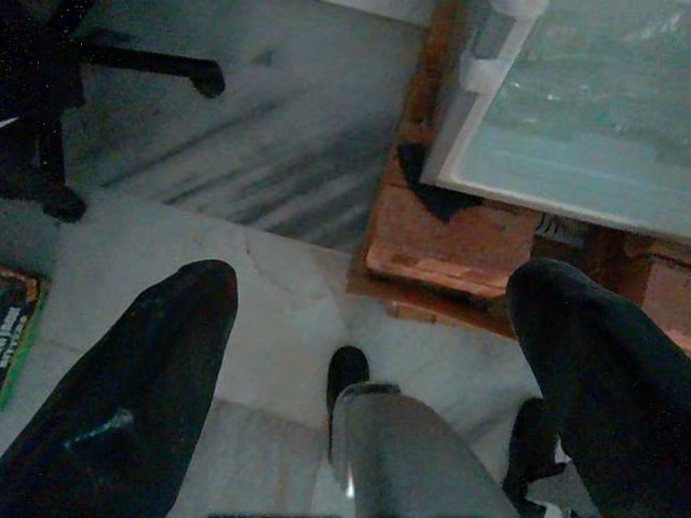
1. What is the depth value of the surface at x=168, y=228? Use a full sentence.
The surface at x=168, y=228 sits 0.737 m from the camera.
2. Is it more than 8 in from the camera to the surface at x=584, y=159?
yes
